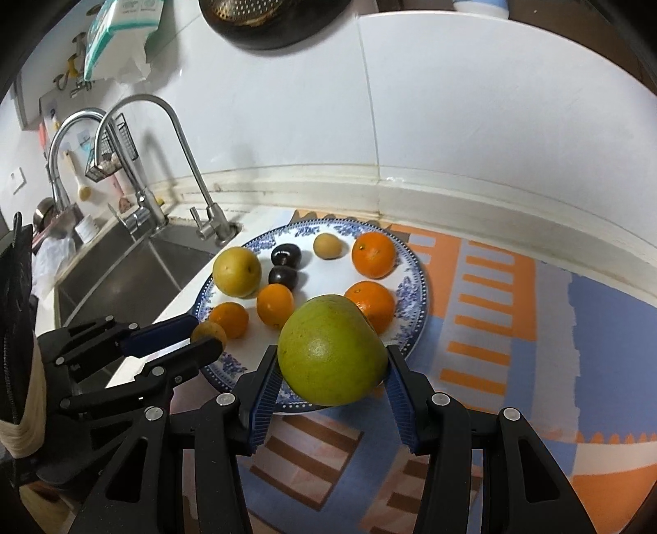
- In the camera's view, should the gripper head right or left to get from the small brown-green fruit at pixel (208, 332) to the large green fruit at pixel (331, 349)?
= right
- If this photo were rotated 90 degrees counterclockwise, would the small brown-green fruit at pixel (208, 332) be below or above the large green fruit at pixel (331, 349)?
= below
- With +z pointing forward from the camera, does the yellow pear have the lesser z coordinate compared with the large green fruit at pixel (331, 349)?
= no
